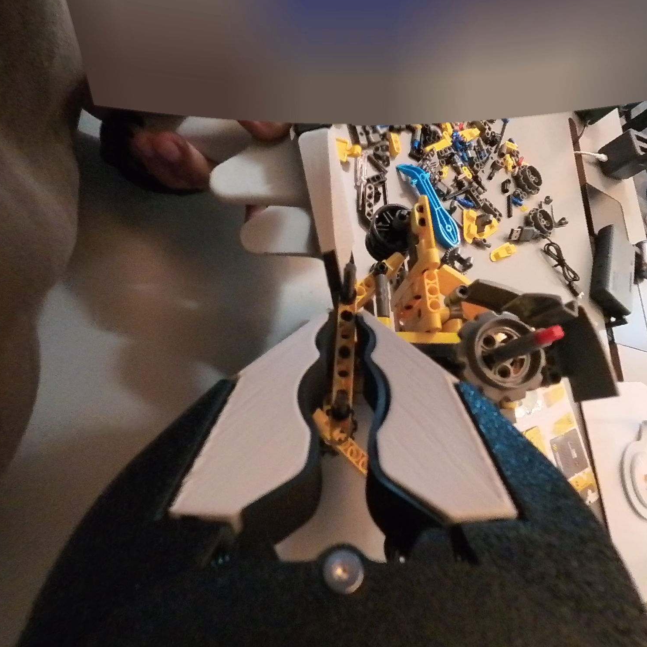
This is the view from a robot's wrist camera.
From the camera, how far is pixel (87, 258)? Answer: 8.6 inches
Is the camera more than 3.8 inches away from pixel (113, 349)? Answer yes or no. Answer: Yes
Quick one: depth of pixel (522, 220)? Answer: 16.5 inches
Which one's further back, pixel (449, 330) or pixel (596, 630)? Answer: Pixel (449, 330)
What distance is pixel (411, 218) from the camera at? Answer: 7.7 inches
Tell me the distance from the camera to pixel (99, 380). Answer: 7.9 inches
